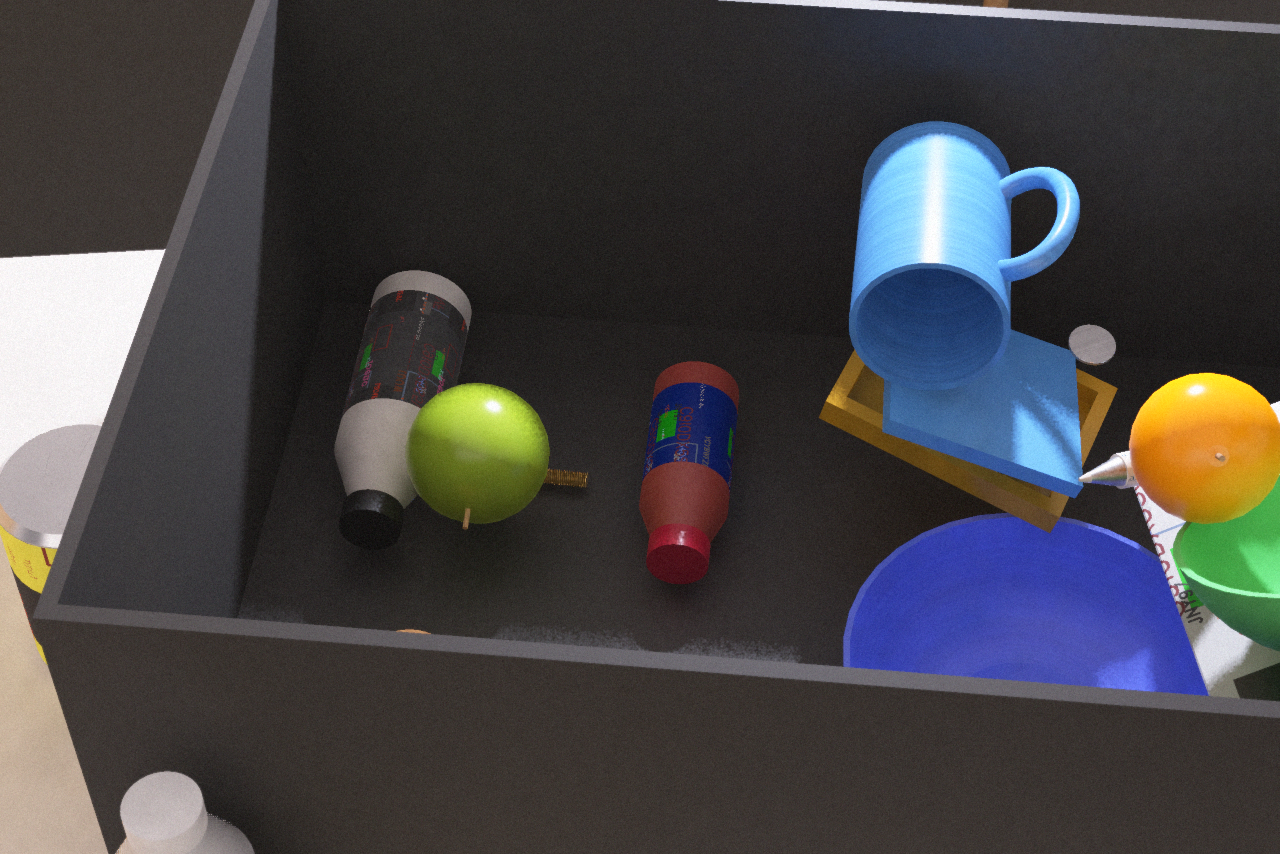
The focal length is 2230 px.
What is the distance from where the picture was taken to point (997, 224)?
1014mm

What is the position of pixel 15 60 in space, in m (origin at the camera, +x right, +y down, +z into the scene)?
(-0.806, -0.473, 2.879)

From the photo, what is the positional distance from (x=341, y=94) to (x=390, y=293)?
10.7cm

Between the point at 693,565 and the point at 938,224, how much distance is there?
0.205 meters

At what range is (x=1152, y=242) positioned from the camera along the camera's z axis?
1.137 meters

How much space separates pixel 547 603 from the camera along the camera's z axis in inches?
42.64

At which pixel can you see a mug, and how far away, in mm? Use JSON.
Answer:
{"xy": [951, 226], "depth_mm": 992}

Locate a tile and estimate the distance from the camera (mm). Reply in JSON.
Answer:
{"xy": [1002, 416], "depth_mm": 1028}

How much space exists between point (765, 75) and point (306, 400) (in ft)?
0.979

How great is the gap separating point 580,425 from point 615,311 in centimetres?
8.0

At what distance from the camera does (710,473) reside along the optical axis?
108.7 cm

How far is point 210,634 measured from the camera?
0.799m

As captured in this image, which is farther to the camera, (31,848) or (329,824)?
(31,848)

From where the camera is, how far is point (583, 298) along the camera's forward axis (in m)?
1.206

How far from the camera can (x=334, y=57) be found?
110.2 centimetres

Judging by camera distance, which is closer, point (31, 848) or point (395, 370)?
point (31, 848)

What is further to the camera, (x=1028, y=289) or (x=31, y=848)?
(x=1028, y=289)

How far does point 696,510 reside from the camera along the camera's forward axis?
1.075 metres

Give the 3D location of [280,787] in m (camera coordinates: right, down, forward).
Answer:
(-0.140, 0.140, 0.868)
